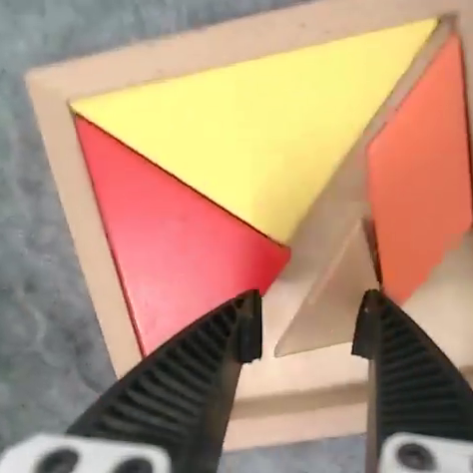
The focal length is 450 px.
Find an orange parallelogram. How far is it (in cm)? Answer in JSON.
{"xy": [423, 184], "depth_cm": 11.7}
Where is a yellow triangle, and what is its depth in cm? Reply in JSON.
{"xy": [263, 134], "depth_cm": 11.8}
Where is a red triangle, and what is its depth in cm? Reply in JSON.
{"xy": [174, 243], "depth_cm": 12.6}
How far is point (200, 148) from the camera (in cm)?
12.0
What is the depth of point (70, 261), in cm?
13.9
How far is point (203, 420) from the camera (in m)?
0.083
